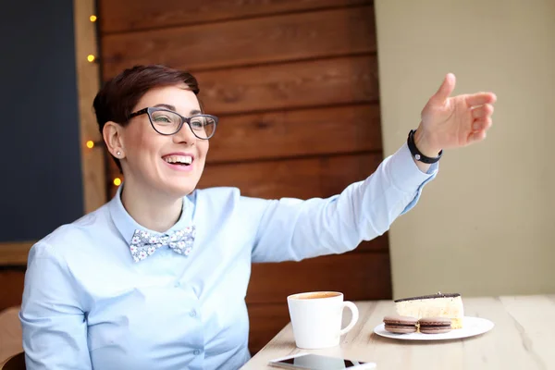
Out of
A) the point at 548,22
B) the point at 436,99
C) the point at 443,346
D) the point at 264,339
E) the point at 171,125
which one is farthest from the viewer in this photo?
the point at 264,339

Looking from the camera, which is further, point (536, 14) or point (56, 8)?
point (56, 8)

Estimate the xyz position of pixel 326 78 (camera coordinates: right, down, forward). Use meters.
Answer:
(0.19, -0.41, 2.48)

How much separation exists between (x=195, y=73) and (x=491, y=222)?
130 cm

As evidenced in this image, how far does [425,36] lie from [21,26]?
1.77m

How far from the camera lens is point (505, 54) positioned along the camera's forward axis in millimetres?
2115

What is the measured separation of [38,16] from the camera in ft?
9.18

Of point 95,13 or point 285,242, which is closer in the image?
point 285,242

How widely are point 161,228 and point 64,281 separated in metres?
0.30

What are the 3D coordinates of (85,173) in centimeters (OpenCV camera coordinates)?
(-82, -5, 273)

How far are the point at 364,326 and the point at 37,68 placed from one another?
2.07 meters

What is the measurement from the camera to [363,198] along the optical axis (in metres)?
1.59

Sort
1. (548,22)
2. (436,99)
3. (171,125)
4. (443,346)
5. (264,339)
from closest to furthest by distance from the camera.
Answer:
(443,346)
(436,99)
(171,125)
(548,22)
(264,339)

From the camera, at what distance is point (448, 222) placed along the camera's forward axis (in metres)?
2.15

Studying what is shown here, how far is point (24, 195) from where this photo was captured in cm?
283

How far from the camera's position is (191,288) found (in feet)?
5.19

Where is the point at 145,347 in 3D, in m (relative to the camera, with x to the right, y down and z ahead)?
(-0.31, 0.38, 1.49)

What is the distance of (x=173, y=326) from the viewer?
4.98ft

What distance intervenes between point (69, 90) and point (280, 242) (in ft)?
4.74

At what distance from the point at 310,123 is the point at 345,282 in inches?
24.8

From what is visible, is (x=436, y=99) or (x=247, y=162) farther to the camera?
(x=247, y=162)

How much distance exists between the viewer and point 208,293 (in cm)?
161

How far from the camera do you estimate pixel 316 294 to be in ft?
4.26
